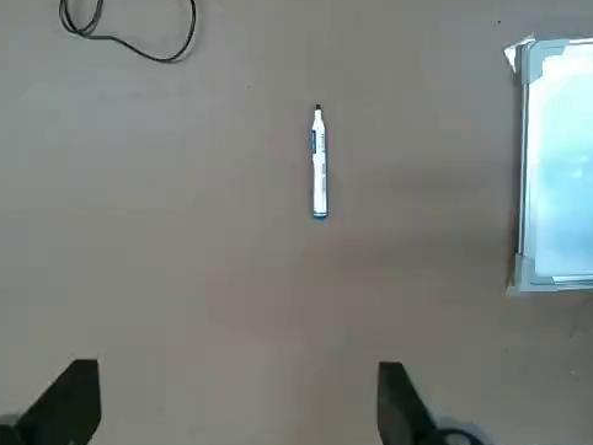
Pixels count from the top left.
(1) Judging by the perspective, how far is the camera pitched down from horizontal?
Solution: 80°
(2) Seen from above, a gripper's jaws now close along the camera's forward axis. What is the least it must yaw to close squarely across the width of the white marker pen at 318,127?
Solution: 90°
